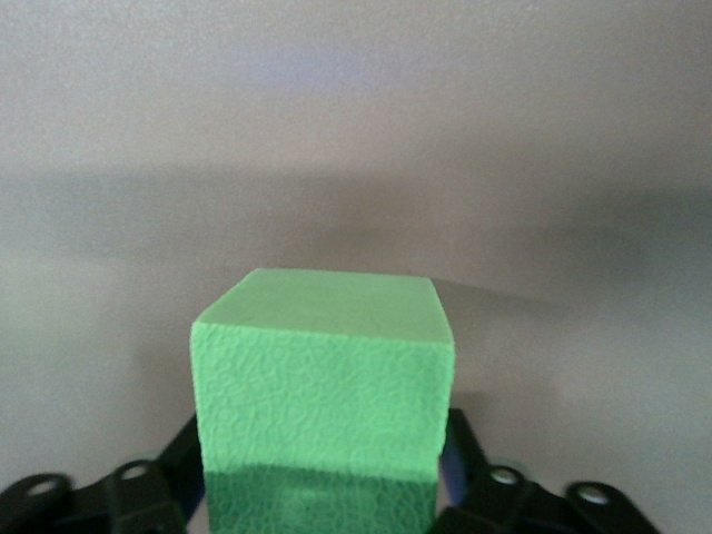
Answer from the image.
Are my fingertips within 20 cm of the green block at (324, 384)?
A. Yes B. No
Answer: A. Yes
